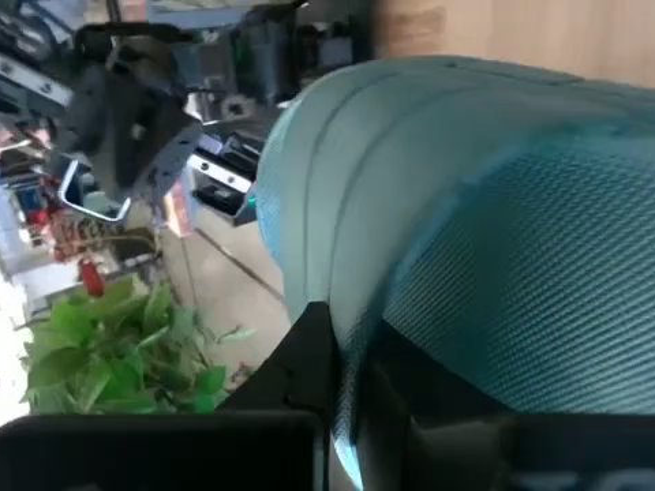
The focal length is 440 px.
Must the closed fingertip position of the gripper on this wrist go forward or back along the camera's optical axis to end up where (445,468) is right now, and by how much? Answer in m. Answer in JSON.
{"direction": "back", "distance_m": 0.059}

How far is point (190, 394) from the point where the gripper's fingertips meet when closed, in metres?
0.22

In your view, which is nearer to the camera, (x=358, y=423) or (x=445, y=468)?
(x=445, y=468)

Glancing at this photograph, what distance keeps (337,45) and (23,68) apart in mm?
288

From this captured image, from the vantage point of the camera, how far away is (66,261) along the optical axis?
4.63 m

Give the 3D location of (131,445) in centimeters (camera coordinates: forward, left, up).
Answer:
(3.3, 1.5, -1.6)

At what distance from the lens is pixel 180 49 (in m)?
0.30

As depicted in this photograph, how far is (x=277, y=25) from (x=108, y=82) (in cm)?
20.2

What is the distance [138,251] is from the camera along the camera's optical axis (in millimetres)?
5191

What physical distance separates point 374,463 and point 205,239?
13.740ft

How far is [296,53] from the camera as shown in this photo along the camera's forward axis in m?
0.43

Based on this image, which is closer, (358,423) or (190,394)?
(358,423)

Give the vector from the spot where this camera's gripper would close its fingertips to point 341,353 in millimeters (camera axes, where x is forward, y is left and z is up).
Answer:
(-23, 2, -1)

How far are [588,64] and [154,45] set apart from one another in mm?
299

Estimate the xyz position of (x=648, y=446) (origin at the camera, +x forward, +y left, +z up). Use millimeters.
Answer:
(37, -26, -17)

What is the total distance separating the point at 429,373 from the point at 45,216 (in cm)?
528.3

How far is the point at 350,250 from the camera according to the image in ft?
0.29

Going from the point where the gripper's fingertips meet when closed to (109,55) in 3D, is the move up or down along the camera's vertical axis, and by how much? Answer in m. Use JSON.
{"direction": "up", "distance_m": 0.141}

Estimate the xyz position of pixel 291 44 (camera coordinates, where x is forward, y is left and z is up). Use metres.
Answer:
(0.426, 0.035, 0.194)

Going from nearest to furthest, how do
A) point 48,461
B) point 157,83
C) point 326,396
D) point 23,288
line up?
point 48,461 → point 326,396 → point 157,83 → point 23,288

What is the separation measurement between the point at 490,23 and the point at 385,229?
0.36m

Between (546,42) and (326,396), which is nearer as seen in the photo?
(326,396)

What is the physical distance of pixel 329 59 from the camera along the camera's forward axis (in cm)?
45.4

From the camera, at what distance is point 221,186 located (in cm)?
30.6

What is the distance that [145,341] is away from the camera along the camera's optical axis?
29.3 centimetres

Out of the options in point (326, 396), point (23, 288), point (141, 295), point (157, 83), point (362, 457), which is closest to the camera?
point (326, 396)

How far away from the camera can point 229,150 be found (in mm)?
296
